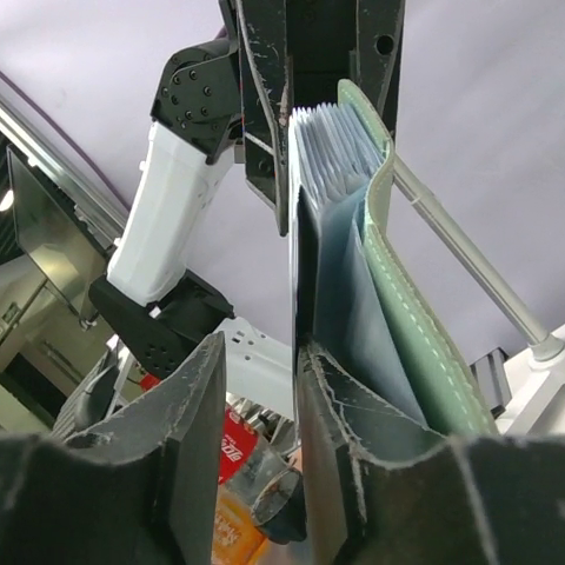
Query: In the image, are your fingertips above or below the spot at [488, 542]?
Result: Above.
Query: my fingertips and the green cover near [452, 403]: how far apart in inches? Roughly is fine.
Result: Roughly 2 inches.
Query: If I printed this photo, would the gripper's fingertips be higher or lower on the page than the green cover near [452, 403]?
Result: Higher.
